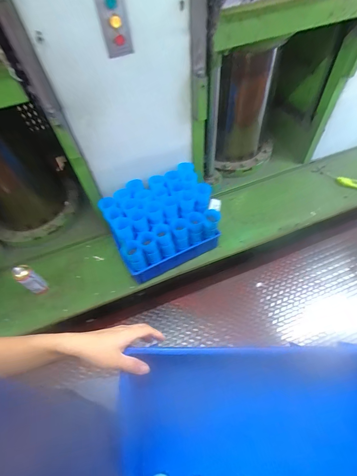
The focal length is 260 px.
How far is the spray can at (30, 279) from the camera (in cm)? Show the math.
Opposite edges: (14, 267), (45, 291)
True span ≈ 15.6 cm
Span in pixels = sqrt((45 - 14)^2 + (291 - 267)^2) = 39 px
Depth = focal length * true span / span in pixels = 260 * 15.6 / 39 = 104.0 cm
